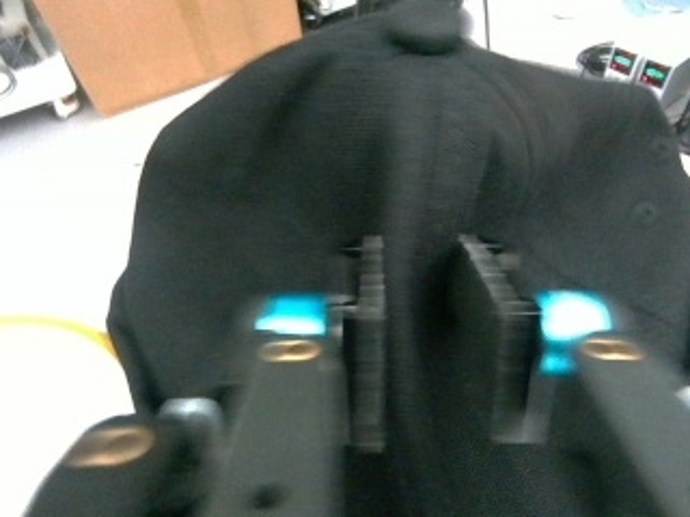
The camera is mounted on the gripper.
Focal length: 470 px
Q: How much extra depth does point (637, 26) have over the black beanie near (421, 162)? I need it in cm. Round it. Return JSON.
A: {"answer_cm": 152}
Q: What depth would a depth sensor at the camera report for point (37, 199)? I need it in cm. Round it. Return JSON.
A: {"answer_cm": 27}
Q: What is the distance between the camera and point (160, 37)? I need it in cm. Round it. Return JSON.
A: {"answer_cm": 149}
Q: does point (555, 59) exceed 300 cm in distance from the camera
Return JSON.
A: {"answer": false}
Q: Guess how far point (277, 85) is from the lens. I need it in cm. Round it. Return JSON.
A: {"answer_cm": 15}
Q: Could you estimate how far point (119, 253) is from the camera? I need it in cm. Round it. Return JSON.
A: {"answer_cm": 22}
